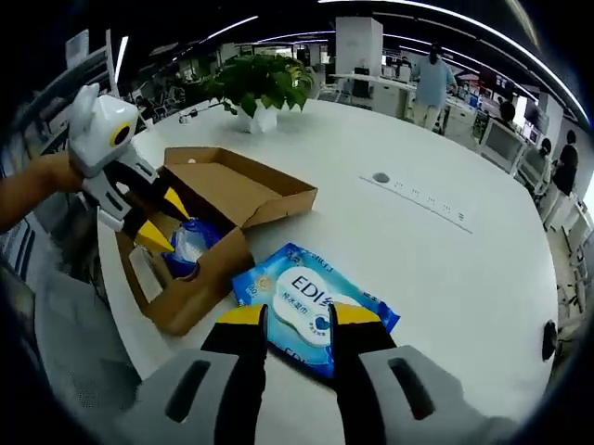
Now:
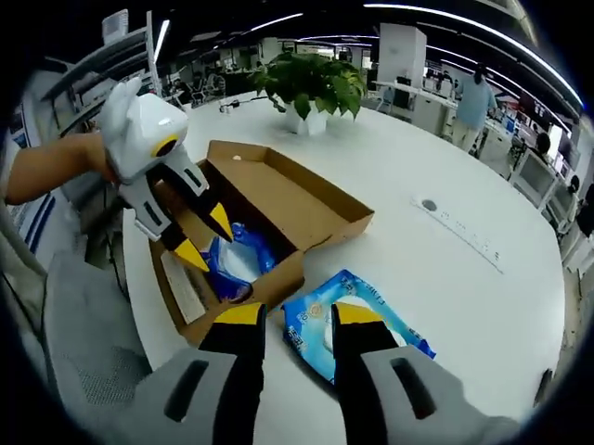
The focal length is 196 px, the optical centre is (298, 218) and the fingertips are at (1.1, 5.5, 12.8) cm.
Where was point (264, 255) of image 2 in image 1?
[214, 240]
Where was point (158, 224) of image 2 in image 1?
[120, 210]
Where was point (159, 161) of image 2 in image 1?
[116, 155]
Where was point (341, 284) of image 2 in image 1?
[287, 257]
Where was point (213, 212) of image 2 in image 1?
[166, 196]
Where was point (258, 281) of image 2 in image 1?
[202, 257]
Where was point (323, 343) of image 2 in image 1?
[274, 314]
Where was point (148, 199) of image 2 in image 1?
[109, 190]
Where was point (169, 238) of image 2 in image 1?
[132, 226]
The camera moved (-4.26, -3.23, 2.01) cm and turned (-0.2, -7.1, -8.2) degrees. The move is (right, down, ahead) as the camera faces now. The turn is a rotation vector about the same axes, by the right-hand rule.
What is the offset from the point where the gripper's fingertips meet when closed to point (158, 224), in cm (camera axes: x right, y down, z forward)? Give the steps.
Same point in image 1: (120, 210)
Lens distortion: too large to triangulate
Depth ≈ 15.4 cm
Right of the camera ≈ -13.5 cm
Down from the camera ≈ 0.6 cm
From the fingertips = (right, down, depth) - fingertips = (-13.5, 0.6, 15.4) - (1.1, 5.5, 12.8) = (-14.6, -4.9, 2.6) cm
Between the fingers? no
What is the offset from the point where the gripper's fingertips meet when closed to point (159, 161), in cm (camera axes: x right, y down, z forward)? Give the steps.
Same point in image 1: (116, 155)
Lens distortion: too large to triangulate
Depth ≈ 15.1 cm
Right of the camera ≈ -13.6 cm
Down from the camera ≈ -5.6 cm
From the fingertips = (right, down, depth) - fingertips = (-13.6, -5.6, 15.1) - (1.1, 5.5, 12.8) = (-14.7, -11.1, 2.3) cm
Between the fingers? no
